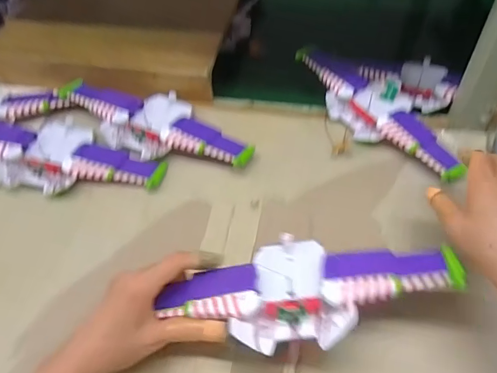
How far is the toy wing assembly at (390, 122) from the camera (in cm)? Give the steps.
Endpoints: (303, 47), (463, 175)
Physical size ≈ 28.5 cm
Size in pixels = √((463 - 303)² + (175 - 47)²) = 205 px
Focal length ≈ 400 px
Depth = focal length × physical size / size in pixels = 400 × 28.5 / 205 = 55.6 cm
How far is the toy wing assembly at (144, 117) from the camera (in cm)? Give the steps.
Endpoints: (65, 84), (254, 154)
Physical size ≈ 27.5 cm
Size in pixels = √((254 - 65)² + (154 - 84)²) = 202 px
Depth = focal length × physical size / size in pixels = 400 × 27.5 / 202 = 54.5 cm
